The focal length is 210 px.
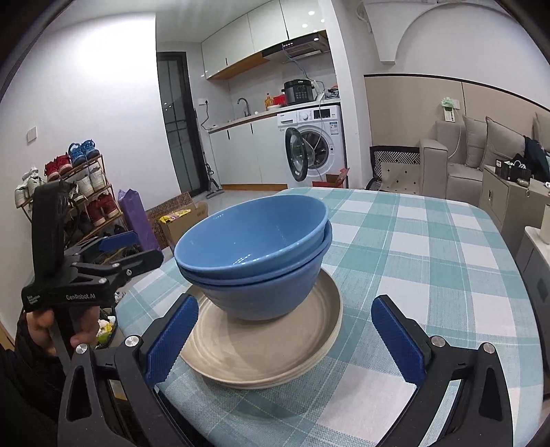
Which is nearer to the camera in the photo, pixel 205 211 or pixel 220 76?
pixel 205 211

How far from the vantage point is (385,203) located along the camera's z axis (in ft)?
1.706

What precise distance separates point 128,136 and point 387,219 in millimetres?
1852

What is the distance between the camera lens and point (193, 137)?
7.697ft

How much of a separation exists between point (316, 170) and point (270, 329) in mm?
1786

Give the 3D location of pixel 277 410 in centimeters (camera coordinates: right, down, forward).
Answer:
(-0.7, 15.9, 14.7)

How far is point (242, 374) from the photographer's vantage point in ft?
0.553

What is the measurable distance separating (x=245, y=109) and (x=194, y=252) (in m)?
3.013

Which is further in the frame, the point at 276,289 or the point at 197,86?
the point at 197,86

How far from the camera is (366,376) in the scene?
16.4 centimetres

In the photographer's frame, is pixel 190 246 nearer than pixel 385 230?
Yes

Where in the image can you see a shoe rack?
[69, 193]

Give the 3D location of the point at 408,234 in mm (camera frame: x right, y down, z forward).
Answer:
(246, -8, 371)

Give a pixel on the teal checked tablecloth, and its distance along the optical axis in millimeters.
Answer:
[430,275], 264 millimeters

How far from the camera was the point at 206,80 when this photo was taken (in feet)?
7.125

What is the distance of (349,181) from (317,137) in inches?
18.57

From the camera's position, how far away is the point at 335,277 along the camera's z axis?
0.307m

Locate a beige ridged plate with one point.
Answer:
[261, 358]

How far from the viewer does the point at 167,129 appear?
2037 millimetres

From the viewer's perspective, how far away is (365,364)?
0.575ft
